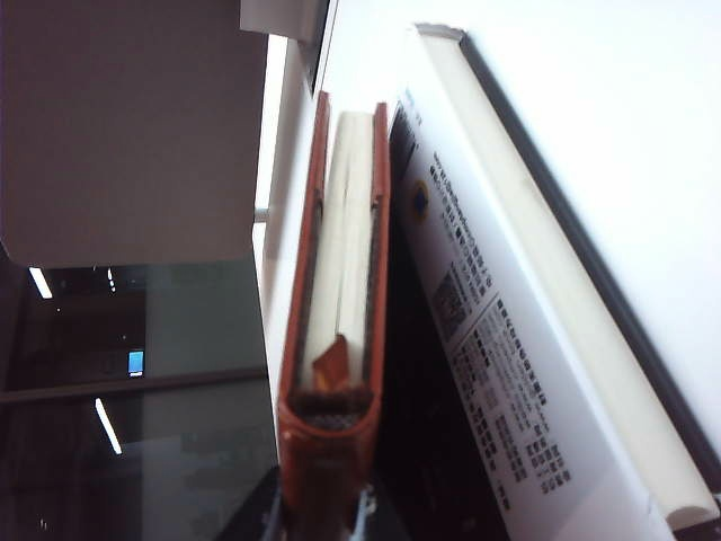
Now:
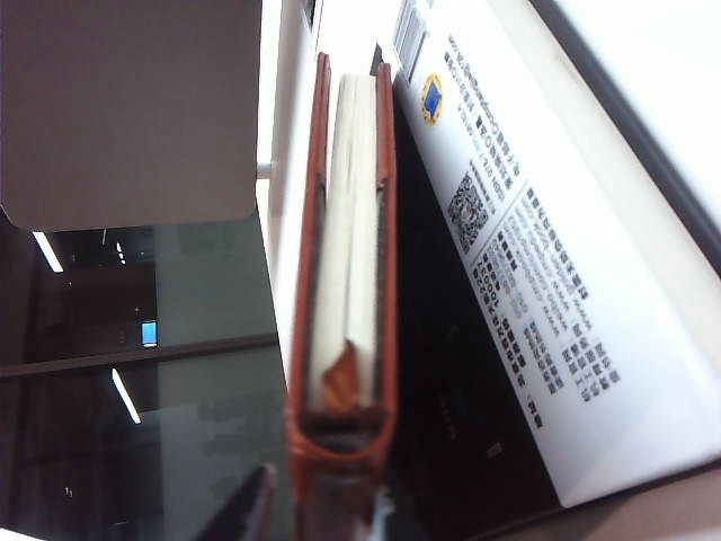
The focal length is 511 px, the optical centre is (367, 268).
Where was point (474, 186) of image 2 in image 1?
[454, 286]
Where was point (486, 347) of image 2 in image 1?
[463, 430]
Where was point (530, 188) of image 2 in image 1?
[499, 300]
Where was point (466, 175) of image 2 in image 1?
[448, 274]
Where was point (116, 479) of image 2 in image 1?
[94, 513]
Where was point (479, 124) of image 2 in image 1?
[458, 234]
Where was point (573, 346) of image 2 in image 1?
[535, 443]
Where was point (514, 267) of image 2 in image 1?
[487, 364]
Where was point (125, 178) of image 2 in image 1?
[125, 218]
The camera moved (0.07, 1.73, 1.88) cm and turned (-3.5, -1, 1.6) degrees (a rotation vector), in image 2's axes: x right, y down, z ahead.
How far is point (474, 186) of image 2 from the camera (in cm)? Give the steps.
Match in image 1: (454, 286)
Lens distortion: small
Without the rotation = (454, 286) rotated by (3.5, 1, -1.6) degrees = (463, 252)
Parallax in y = 252 - 186 = 66 px
Pixels from centre = 252 - 268 = -16 px
Depth = (focal length · move down - pixels from centre · move ahead) / parallax = (511 · 1.73 - (-16) · 1.88) / 66 = (884.03 - (-30.08)) / 66 = 914.11 / 66 = 13.9 cm
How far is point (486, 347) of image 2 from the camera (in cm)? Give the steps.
Match in image 1: (463, 430)
Lens distortion: small
Without the rotation = (463, 430) rotated by (3.5, 1, -1.6) degrees = (475, 394)
Parallax in y = 394 - 347 = 47 px
Pixels from centre = 394 - 268 = 126 px
Depth = (focal length · move down - pixels from centre · move ahead) / parallax = (511 · 1.73 - 126 · 1.88) / 47 = (884.03 - 236.88) / 47 = 647.15 / 47 = 13.8 cm
